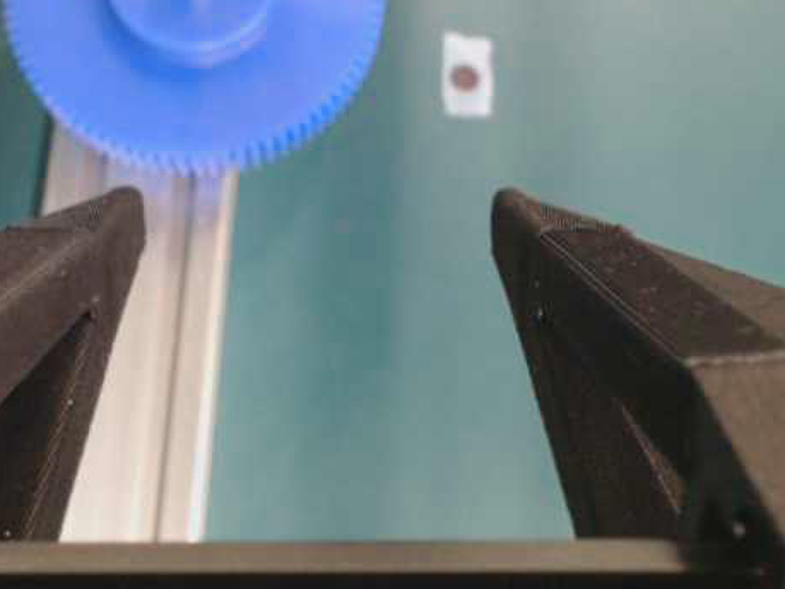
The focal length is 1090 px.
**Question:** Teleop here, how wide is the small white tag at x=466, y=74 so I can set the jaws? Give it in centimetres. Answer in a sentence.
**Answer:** The physical width of the small white tag at x=466, y=74 comes out to 2.0cm.

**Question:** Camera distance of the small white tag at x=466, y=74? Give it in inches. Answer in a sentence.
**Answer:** Seen from the camera, the small white tag at x=466, y=74 lies at a depth of 16.9in.

